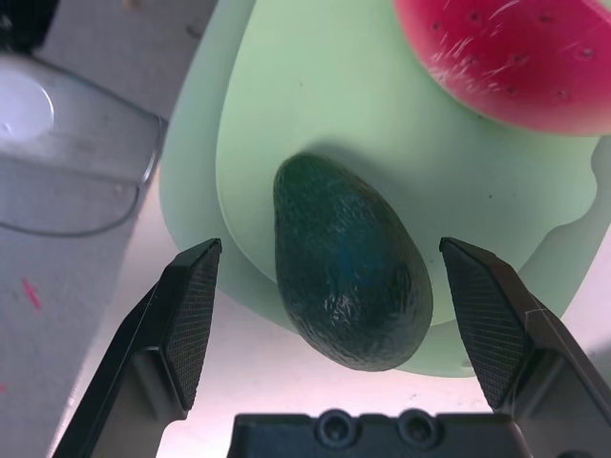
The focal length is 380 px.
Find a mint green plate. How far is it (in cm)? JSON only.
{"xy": [555, 271], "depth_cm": 17.2}
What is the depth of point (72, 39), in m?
0.842
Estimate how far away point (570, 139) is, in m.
0.173
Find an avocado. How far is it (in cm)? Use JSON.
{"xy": [355, 288], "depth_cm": 12.1}
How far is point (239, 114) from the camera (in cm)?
18.5
